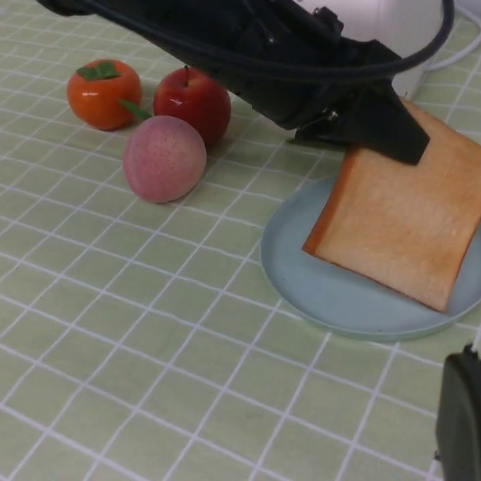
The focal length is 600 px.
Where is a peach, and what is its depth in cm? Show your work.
Position in the image: (166, 151)
Edges: (140, 197), (186, 123)
Apparent span = √((186 − 140)² + (197 − 123)²) = 87 px
True span ≈ 8.4 cm
Distance = focal length × true span / apparent span = 600 × 8.4 / 87 = 57.9 cm
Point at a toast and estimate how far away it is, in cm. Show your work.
Position in the image: (401, 216)
Edges: (373, 280), (443, 122)
Apparent span = √((443 − 373)² + (280 − 122)²) = 173 px
True span ≈ 12.4 cm
Distance = focal length × true span / apparent span = 600 × 12.4 / 173 = 43.0 cm
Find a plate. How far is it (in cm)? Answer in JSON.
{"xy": [351, 304], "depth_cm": 47.0}
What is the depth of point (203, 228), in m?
0.57
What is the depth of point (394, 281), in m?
0.45
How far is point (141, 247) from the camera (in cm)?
56.3
